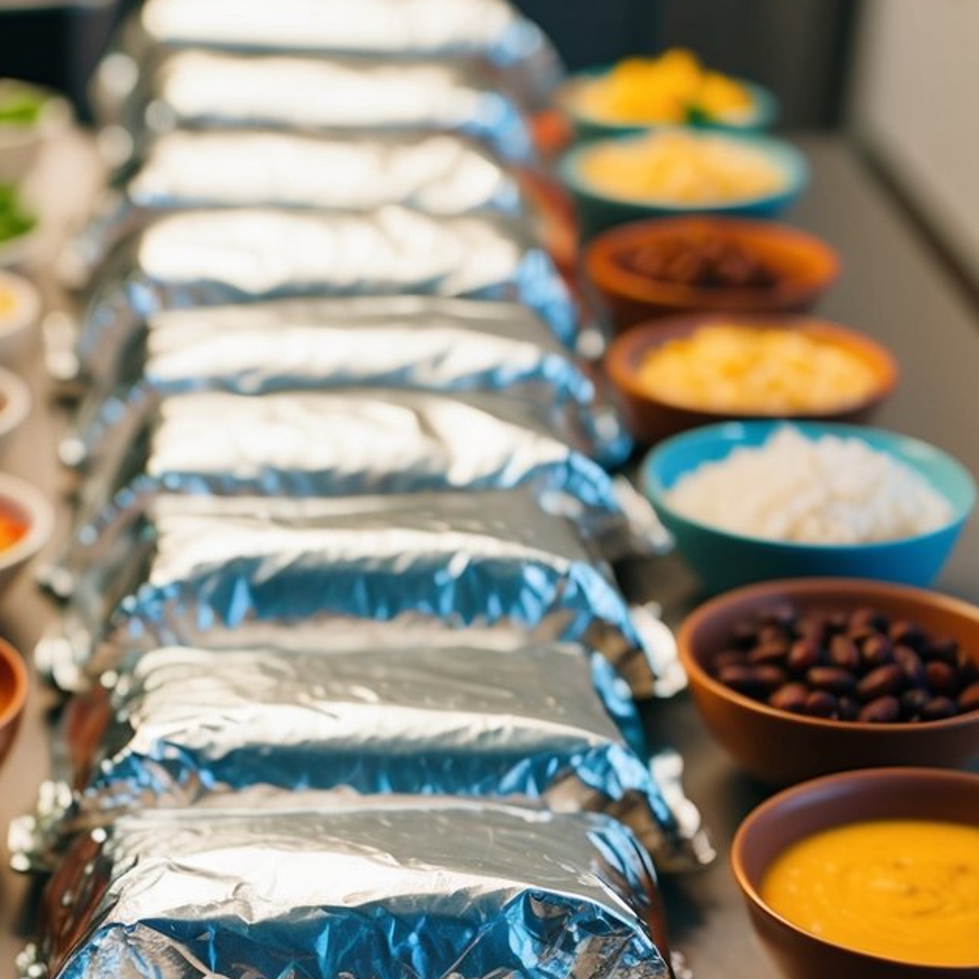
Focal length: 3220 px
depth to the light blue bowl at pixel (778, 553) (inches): 48.3
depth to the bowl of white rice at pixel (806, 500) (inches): 49.2
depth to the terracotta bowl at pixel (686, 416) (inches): 53.2
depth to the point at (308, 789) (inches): 42.3
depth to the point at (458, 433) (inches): 48.9
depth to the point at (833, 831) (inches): 42.6
